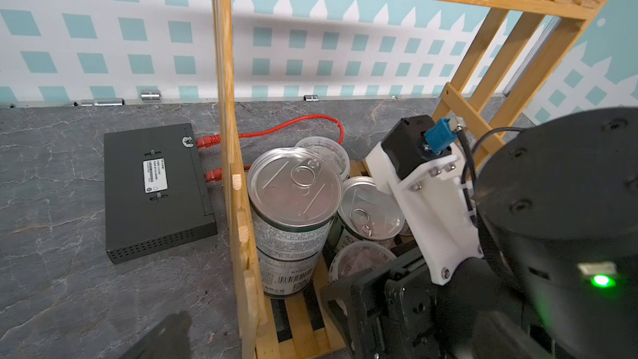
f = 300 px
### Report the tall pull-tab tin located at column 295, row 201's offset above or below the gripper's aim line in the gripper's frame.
Down 0.032 metres

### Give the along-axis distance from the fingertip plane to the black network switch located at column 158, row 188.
0.221 metres

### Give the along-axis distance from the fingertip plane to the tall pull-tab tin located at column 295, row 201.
0.120 metres

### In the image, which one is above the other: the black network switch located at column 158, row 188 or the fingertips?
The black network switch located at column 158, row 188

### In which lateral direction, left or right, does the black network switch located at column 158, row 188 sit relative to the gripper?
Left

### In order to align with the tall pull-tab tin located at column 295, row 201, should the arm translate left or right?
Left

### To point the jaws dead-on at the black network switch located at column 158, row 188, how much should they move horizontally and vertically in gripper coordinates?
Left 0.190 metres / down 0.082 metres

